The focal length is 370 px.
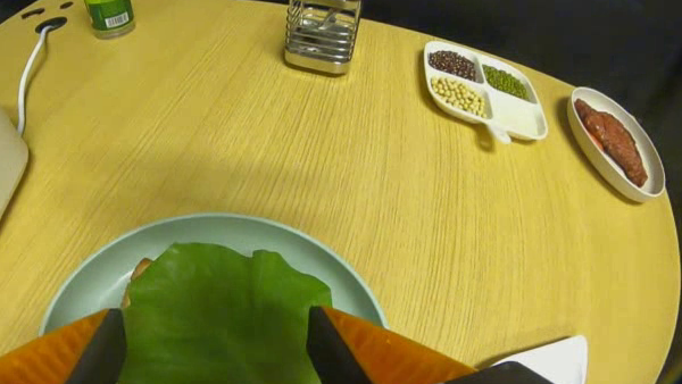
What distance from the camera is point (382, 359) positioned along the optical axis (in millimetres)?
112

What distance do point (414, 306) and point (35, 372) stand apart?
0.226 metres

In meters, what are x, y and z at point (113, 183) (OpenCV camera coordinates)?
(-0.178, -0.006, 0.254)

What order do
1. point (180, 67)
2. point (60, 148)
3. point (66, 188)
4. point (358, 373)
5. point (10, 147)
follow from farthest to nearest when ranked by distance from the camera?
point (180, 67)
point (60, 148)
point (66, 188)
point (10, 147)
point (358, 373)

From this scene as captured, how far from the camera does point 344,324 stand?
0.139 m

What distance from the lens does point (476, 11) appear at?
0.509 meters

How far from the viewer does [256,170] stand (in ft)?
0.964

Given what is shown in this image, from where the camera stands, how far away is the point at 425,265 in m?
0.271

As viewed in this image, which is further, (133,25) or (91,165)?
(133,25)

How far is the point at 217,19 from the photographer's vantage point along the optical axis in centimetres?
45.1

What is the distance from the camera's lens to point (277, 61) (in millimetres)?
399

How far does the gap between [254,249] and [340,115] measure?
18.7cm

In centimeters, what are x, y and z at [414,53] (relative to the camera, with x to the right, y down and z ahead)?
(11.0, -20.5, 46.8)

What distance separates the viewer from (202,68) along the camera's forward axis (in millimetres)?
370

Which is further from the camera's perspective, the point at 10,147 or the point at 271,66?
the point at 271,66

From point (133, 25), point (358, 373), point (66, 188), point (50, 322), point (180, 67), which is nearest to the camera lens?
point (358, 373)

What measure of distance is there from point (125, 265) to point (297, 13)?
31.6 centimetres

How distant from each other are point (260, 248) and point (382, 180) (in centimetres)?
13.0

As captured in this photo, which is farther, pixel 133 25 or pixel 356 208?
pixel 133 25

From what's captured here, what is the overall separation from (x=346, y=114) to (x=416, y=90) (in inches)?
4.27

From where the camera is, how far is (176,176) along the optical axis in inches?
10.76

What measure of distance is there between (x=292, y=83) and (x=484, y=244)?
261 millimetres

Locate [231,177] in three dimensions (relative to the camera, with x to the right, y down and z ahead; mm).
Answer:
(-86, -13, 284)
